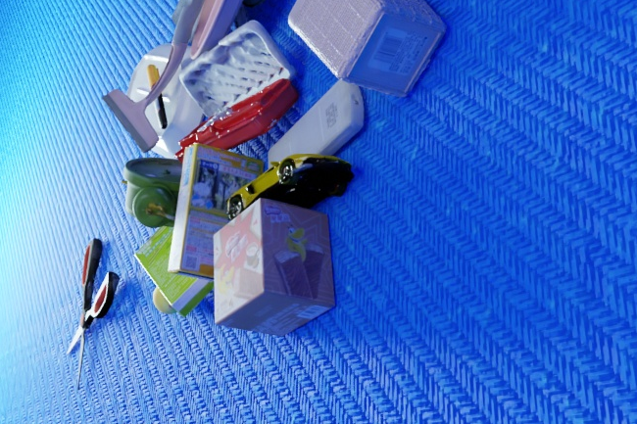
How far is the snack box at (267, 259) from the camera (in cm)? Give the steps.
Edge pixels: (271, 200), (271, 334)
Physical size across the view ≈ 12.7 cm
Size in pixels = 334 − 200 = 134 px
Focal length ≈ 900 px
Depth = focal length × physical size / size in pixels = 900 × 12.7 / 134 = 85.3 cm
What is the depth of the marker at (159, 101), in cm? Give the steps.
Edge pixels: (151, 64), (164, 127)
Physical size across the view ≈ 8.9 cm
Size in pixels = √((164 − 151)² + (127 − 64)²) = 64 px
Depth = focal length × physical size / size in pixels = 900 × 8.9 / 64 = 125.2 cm
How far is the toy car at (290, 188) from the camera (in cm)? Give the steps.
Edge pixels: (230, 196), (351, 181)
Physical size across the view ≈ 11.7 cm
Size in pixels = √((351 − 230)² + (196 − 181)²) = 122 px
Depth = focal length × physical size / size in pixels = 900 × 11.7 / 122 = 86.3 cm
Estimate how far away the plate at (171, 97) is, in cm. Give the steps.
Edge pixels: (164, 44), (165, 157)
Physical size across the view ≈ 16.1 cm
Size in pixels = √((165 − 164)² + (157 − 44)²) = 113 px
Depth = focal length × physical size / size in pixels = 900 × 16.1 / 113 = 128.2 cm
